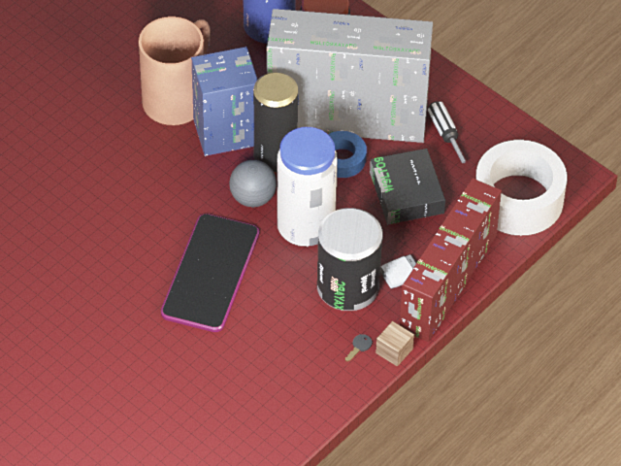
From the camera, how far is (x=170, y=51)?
3.412 meters

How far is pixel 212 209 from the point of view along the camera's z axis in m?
3.330

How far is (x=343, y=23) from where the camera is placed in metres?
3.304

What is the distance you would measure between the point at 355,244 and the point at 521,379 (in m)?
1.207

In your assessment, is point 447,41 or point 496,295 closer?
point 496,295

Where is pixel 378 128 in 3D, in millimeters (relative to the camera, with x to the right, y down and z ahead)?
(84, -128, 3382)

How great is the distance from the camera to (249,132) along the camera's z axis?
3365mm

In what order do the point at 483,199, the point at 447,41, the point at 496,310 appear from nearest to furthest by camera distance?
the point at 483,199 → the point at 496,310 → the point at 447,41

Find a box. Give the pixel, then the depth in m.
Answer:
(407, 186), 3.319 m

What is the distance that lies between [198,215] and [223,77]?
6.68 inches

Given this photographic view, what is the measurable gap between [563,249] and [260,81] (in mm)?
1300

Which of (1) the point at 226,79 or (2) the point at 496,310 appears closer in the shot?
(1) the point at 226,79

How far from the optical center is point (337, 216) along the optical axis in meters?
3.187

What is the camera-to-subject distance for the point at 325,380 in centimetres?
318.3

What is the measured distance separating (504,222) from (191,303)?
389 mm

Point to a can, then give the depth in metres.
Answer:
(348, 259), 3.157 metres

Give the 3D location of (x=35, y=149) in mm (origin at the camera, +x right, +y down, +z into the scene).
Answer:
(-338, -103, 3383)

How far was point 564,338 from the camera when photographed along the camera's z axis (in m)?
4.366

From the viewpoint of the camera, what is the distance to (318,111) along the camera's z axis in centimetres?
336.7
